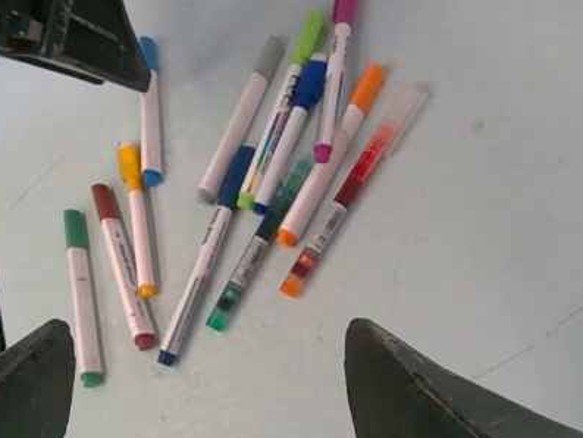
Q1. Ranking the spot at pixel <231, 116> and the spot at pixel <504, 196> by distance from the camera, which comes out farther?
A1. The spot at pixel <231, 116>.

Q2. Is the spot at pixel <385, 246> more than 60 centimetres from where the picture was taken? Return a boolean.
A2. False

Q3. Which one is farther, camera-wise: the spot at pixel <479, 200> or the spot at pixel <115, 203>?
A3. The spot at pixel <115, 203>.

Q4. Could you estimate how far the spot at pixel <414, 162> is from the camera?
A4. 36.9 centimetres.

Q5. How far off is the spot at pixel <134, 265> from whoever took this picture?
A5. 38.9 centimetres.

